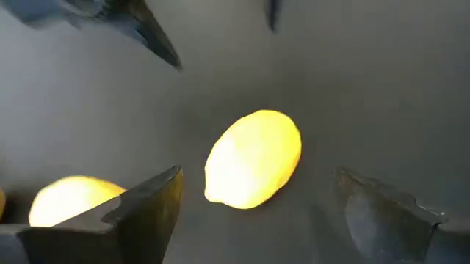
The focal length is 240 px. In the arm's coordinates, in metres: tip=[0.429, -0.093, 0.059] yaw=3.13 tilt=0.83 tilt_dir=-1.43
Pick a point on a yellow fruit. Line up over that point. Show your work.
Yellow fruit: pixel (253, 158)
Where the gripper would land: (264, 194)
Offset right in the image ≈ -0.004 m
Offset up in the image ≈ 0.020 m
Image right, in the arm's axes = (cos(yaw), sin(yaw)) = (cos(3.13), sin(3.13)) = (-1.000, 0.012)
Image up, in the arm's axes = (-sin(yaw), cos(yaw)) = (-0.012, -1.000)
Move = offset right × image right + offset up × image up = -0.004 × (-1.000, 0.012) + 0.020 × (-0.012, -1.000) = (0.004, -0.020) m
New position = tip + move = (0.429, -0.093) + (0.004, -0.020) = (0.433, -0.113) m
Length of the move = √(0.004² + (-0.020)²) = 0.02040 m
Lined up already (within 0.02 m)? 0.02040 ≥ 0.02, so no
